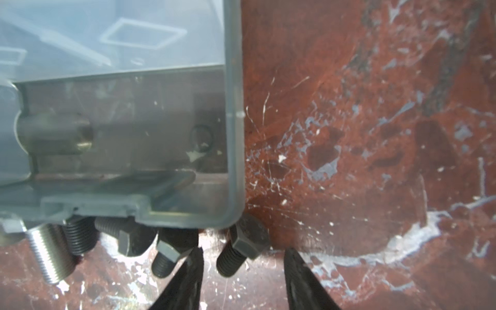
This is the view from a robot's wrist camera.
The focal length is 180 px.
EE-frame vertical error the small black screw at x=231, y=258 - Down by 5 millimeters.
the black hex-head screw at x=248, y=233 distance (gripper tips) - 13 millimeters.
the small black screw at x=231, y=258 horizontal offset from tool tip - Left by 5 millimeters.
